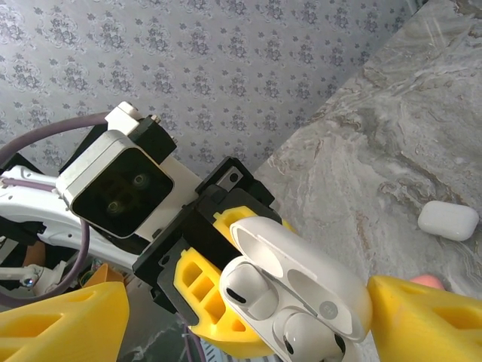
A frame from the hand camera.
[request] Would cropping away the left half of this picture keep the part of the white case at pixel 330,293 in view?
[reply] Yes.
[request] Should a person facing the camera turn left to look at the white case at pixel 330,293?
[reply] Yes.
